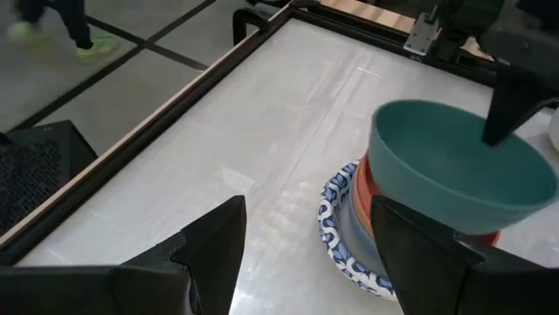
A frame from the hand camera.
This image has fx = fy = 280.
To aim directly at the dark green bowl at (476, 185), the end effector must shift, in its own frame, down.
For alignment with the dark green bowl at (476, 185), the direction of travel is right.
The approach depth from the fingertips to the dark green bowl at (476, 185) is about 0.184 meters.
